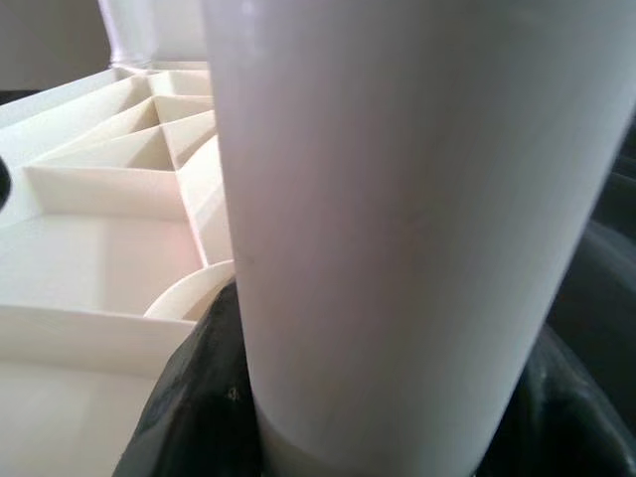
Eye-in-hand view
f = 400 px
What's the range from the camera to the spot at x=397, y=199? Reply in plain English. Depth: 4.8 centimetres.
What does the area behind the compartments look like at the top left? It is a plain, dim grey background with a dark strip at its lower edge.
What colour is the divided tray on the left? Off-white or cream
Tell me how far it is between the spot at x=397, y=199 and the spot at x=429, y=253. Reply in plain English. ~0.9 centimetres
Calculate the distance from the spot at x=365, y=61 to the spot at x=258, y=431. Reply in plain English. Close to 5.4 centimetres.
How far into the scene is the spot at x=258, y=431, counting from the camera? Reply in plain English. Roughly 6.2 centimetres from the viewpoint.
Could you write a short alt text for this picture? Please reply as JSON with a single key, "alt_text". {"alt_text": "Close-up of a smooth, pale, tapered object held between dark gripper fingers, with a divided tray behind it"}
